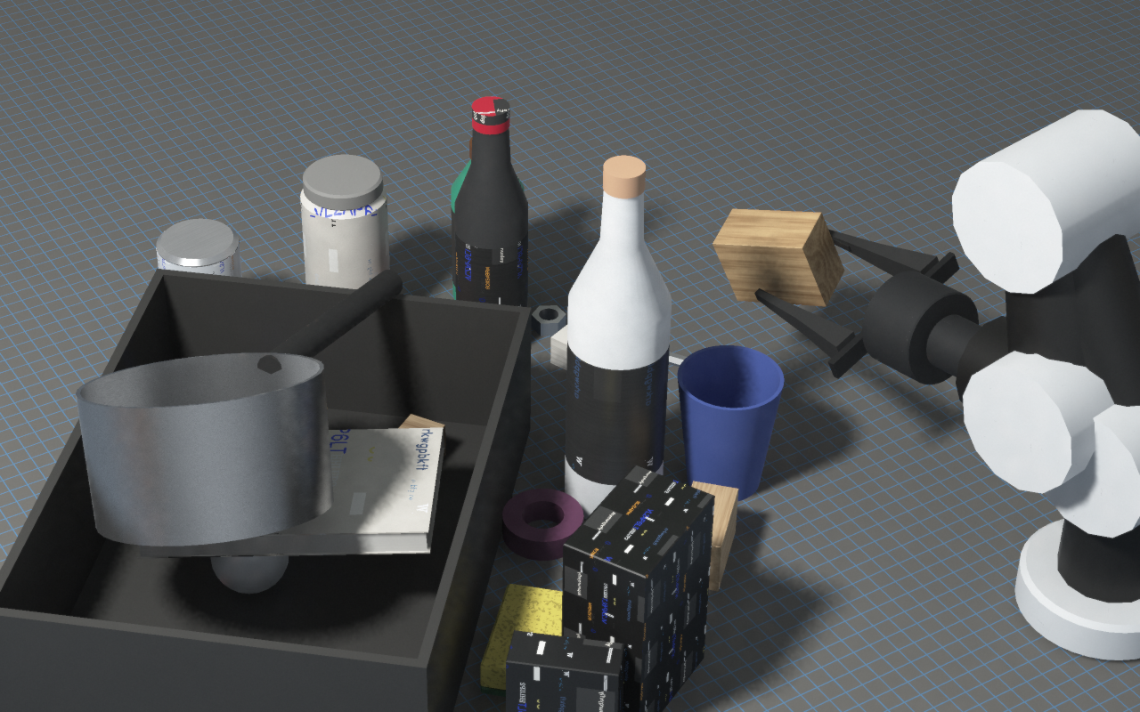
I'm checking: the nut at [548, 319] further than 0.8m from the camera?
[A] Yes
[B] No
[A] Yes

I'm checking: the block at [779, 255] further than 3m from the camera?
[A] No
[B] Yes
[A] No

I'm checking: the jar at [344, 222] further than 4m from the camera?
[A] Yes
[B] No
[B] No

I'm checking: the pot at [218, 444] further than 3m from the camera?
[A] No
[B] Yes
[A] No

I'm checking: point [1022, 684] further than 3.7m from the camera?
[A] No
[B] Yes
[A] No

